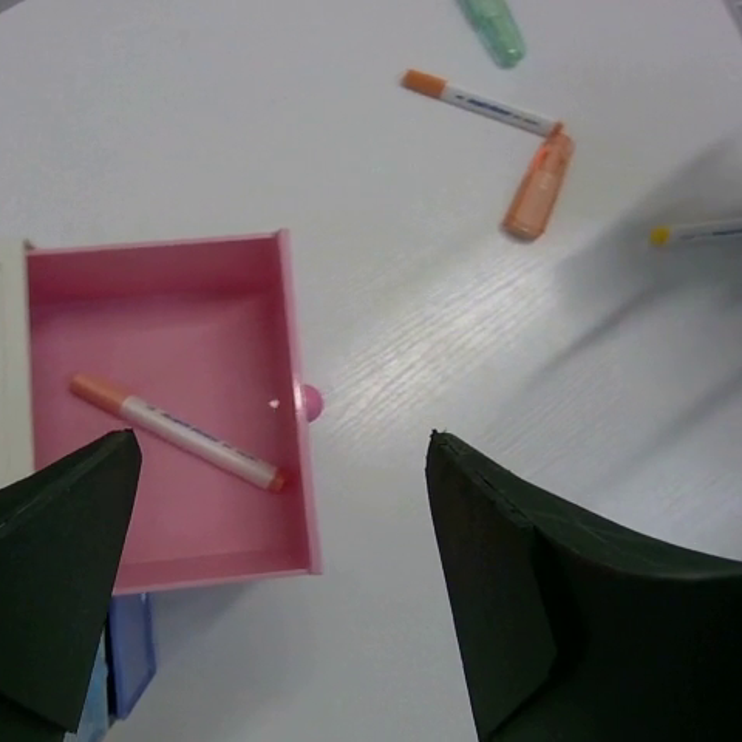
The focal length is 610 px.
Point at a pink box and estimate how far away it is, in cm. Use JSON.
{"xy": [186, 323], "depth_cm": 32.7}
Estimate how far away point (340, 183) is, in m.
0.438
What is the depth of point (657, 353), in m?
0.420
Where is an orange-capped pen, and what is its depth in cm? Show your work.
Location: (530, 209)
Opposite edges: (525, 177), (558, 193)
Apparent size = √((558 - 525)² + (193 - 177)²) = 37 px
Physical size ≈ 2.6 cm
Depth = focal length · physical size / apparent size = 610 · 2.6 / 37 = 42.9 cm
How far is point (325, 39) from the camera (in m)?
0.458
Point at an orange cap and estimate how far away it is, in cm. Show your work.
Location: (416, 81)
Opposite edges: (403, 76), (443, 89)
Apparent size = √((443 - 403)² + (89 - 76)²) = 42 px
Physical size ≈ 3.1 cm
Depth = focal length · physical size / apparent size = 610 · 3.1 / 42 = 45.0 cm
